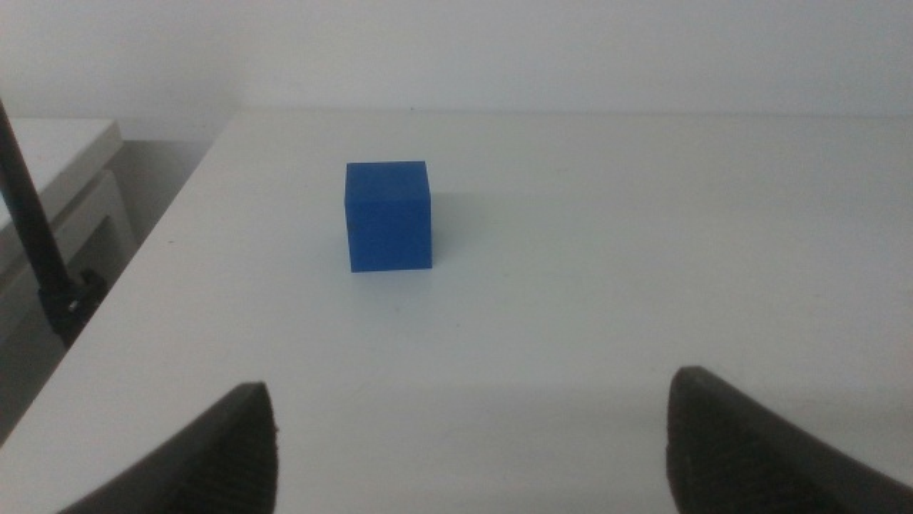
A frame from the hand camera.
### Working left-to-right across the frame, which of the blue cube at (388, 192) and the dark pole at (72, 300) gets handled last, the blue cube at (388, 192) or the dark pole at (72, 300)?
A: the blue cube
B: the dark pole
A

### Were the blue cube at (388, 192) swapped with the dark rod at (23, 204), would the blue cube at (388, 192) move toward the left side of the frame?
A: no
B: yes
B

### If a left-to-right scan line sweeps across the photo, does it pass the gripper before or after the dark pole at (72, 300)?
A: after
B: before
A

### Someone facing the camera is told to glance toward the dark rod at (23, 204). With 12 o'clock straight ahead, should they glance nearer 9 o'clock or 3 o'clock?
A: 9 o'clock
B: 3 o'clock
B

